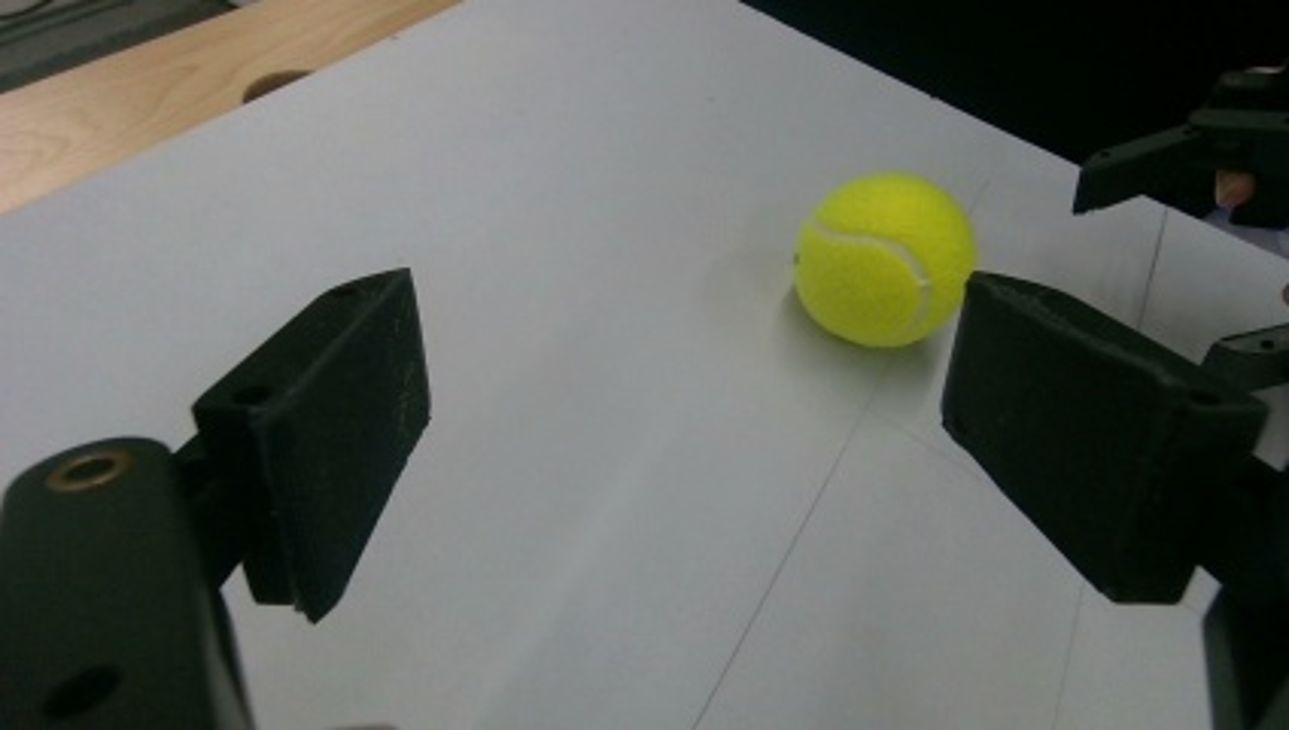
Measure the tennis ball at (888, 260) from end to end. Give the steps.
Actual size ≈ 6.2 cm
Endpoints: (798, 260), (974, 260)
Size in pixels = 974 − 798 = 176 px
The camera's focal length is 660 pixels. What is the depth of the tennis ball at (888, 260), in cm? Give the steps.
Depth = focal length × actual size / size in pixels = 660 × 6.2 / 176 = 23.2 cm
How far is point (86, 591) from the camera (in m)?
0.05
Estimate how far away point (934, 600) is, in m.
0.22
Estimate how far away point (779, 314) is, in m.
0.28
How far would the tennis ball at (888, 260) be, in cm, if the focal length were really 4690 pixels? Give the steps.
Depth = focal length × actual size / size in pixels = 4690 × 6.2 / 176 = 165.2 cm
